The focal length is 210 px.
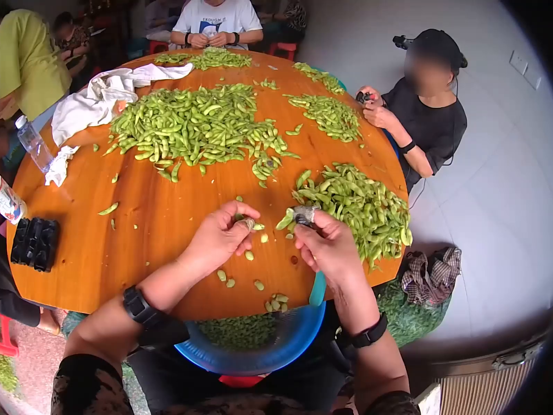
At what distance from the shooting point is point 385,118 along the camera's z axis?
624mm

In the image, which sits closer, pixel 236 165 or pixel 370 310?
pixel 370 310

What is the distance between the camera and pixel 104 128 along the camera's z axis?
1.385 ft

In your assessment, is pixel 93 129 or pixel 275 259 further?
pixel 93 129

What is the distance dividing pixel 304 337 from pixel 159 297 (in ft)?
1.298

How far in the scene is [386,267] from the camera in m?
0.390

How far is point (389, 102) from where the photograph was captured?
2.681 ft

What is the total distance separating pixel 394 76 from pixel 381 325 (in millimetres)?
2953

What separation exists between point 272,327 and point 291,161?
0.466 meters

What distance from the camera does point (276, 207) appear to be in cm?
40.3

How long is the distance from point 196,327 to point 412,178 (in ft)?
3.399

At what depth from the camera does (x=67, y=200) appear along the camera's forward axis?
29.2 centimetres

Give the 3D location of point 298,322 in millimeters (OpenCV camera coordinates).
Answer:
(70, 320, 531)

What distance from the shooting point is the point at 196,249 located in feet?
0.845

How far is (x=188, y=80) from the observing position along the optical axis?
0.605 m

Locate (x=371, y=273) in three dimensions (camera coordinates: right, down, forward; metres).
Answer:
(0.193, 0.130, 0.379)

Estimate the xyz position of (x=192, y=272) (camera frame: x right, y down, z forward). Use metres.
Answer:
(-0.106, 0.084, 0.247)

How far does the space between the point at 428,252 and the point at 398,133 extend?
2.277 feet

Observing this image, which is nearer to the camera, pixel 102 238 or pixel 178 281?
pixel 178 281

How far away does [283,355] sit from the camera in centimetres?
43.2

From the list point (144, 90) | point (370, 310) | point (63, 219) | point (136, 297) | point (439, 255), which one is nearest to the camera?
point (136, 297)

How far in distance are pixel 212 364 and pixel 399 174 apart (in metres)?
0.720

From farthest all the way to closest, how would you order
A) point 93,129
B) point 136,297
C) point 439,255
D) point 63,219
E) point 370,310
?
point 439,255 > point 93,129 > point 63,219 > point 370,310 > point 136,297
